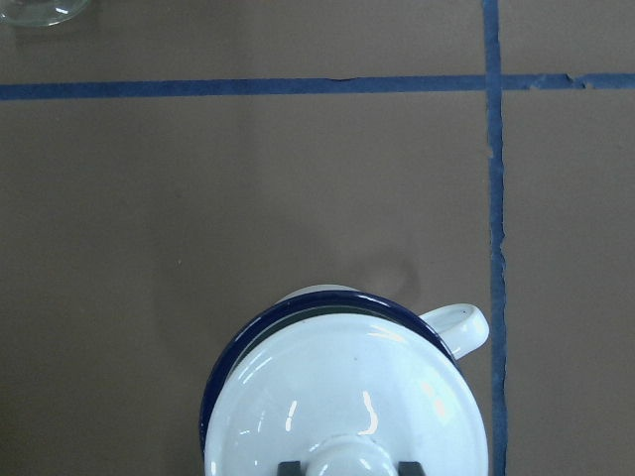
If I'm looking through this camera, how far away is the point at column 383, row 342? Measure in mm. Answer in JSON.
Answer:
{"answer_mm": 157}
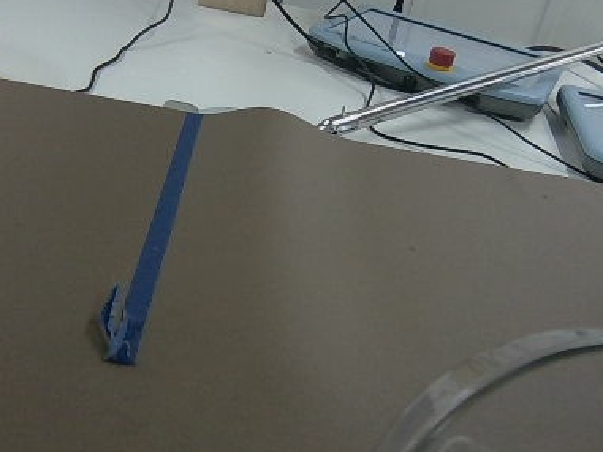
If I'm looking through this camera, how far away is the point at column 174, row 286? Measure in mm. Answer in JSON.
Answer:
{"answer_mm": 301}
